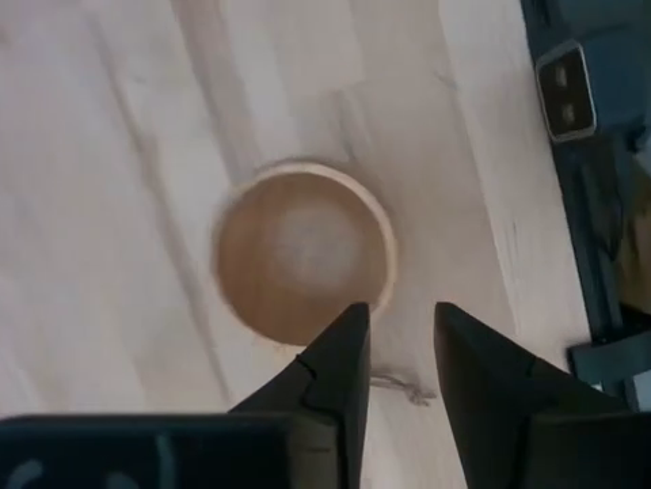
Operator: the depth at the tan wooden cup at <305, 254> (inches)? Use a full sentence.
Robot: The range from the camera to the tan wooden cup at <305, 254> is 10.4 inches.
Operator: So how far away from us is the spot at <307, 34> in this picture (inches)? Use a full sentence.
Robot: The camera sees the spot at <307, 34> at a depth of 9.8 inches.
Operator: Which has the lower depth value, the spot at <45, 442> or the spot at <65, 400>? Use a full sentence.
Robot: In the depth comparison of the spot at <45, 442> and the spot at <65, 400>, the closer one is the spot at <45, 442>.
Operator: The spot at <65, 400> and the tan wooden cup at <305, 254>: distance (inches)? Use a full sentence.
Robot: The tan wooden cup at <305, 254> lies at a distance from the spot at <65, 400> of about 7.1 inches.
Operator: In terms of distance to the camera, which is greater: the spot at <304, 40> or the spot at <136, 409>? Use a full sentence.
Robot: Of the two, the spot at <304, 40> and the spot at <136, 409>, the farther is the spot at <136, 409>.
